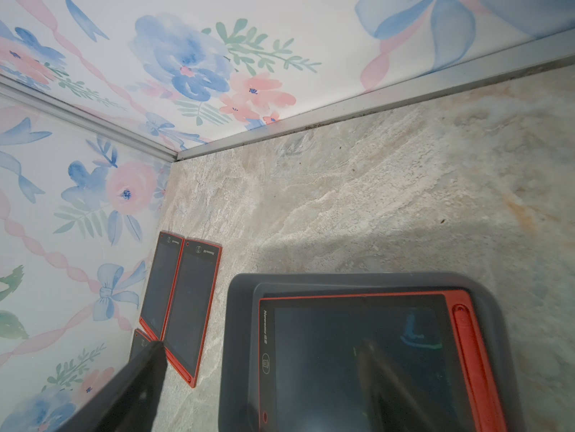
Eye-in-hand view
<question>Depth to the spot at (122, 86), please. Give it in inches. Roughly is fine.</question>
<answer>around 16 in</answer>
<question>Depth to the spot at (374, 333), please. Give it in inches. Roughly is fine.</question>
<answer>around 9 in</answer>
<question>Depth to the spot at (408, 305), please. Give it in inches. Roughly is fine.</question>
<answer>around 9 in</answer>
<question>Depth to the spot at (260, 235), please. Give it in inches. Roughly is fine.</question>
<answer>around 15 in</answer>
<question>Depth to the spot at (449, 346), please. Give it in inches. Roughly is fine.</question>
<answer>around 8 in</answer>
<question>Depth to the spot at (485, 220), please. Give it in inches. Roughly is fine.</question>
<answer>around 8 in</answer>
